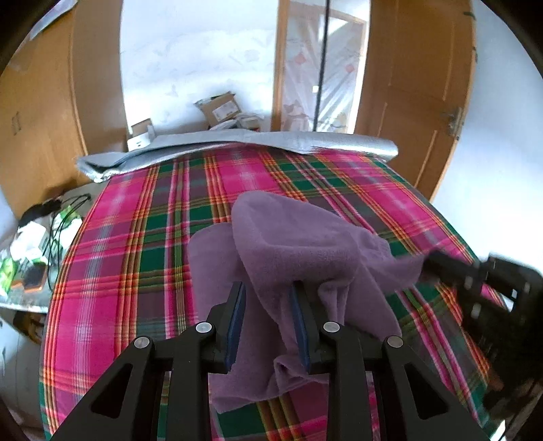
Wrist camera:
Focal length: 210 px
Question: Pixel (287, 215) is how far from the camera? Measure in inches. A rough figure will do. Write numbers in words.
Answer: Nine inches

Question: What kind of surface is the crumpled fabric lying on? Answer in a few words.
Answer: A red and dark plaid cover

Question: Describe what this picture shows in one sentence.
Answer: A black robotic gripper reaches over a crumpled greyish-purple piece of fabric lying on a plaid-covered surface, with wooden panels and a few boxes in the background.

Question: Give me the depth of the plaid cloth seen at (136, 237). Measure in inches. A rough figure will do. Write numbers in words.
Answer: Eleven inches

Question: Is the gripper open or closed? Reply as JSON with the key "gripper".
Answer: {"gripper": "open"}

